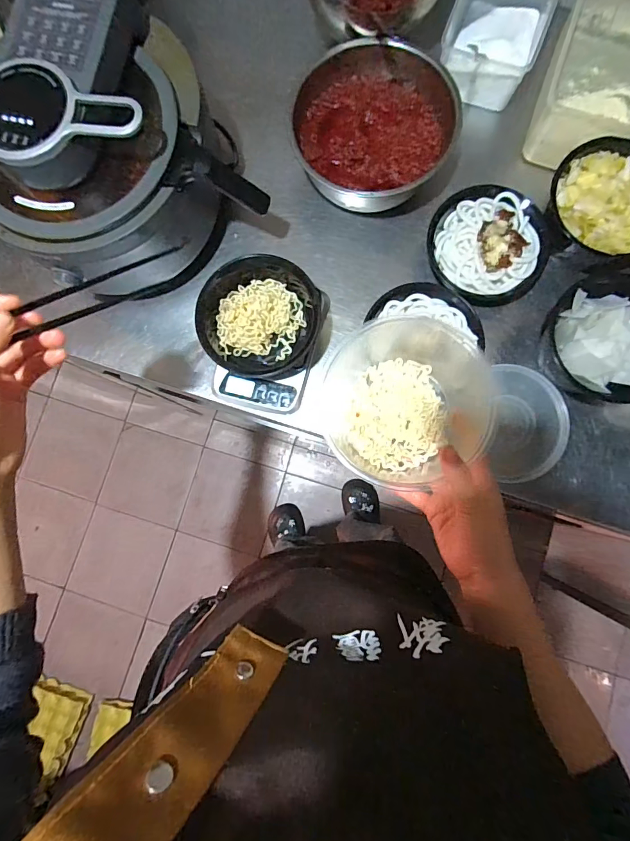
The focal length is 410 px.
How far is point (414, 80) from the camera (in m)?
0.581
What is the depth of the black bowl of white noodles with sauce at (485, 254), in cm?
60.1
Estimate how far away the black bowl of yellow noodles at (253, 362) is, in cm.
59.5
